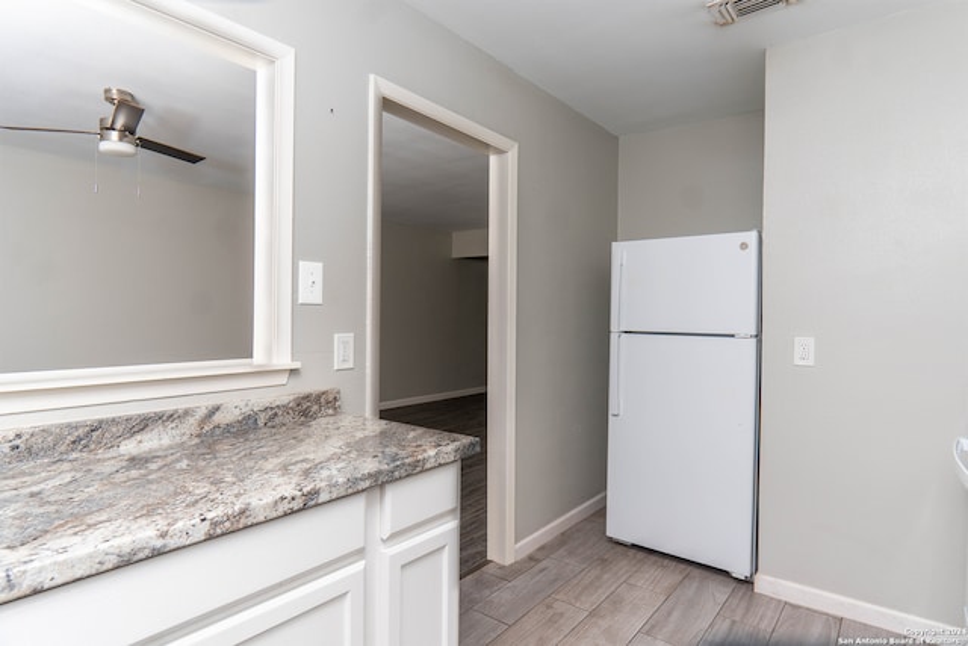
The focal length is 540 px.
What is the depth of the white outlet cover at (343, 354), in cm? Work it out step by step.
Edge pixels: (343, 332), (343, 370)
Actual size ~ 12.4 cm
Size in the image = 370 - 332 = 38 px
Distance from the camera = focal length * actual size / size in the image = 540 * 12.4 / 38 = 176.2 cm
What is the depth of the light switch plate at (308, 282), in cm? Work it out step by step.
Edge pixels: (310, 260), (309, 305)
Actual size ~ 13.8 cm
Size in the image = sqrt((310 - 309)**2 + (305 - 260)**2) = 45 px
Distance from the camera = focal length * actual size / size in the image = 540 * 13.8 / 45 = 165.6 cm
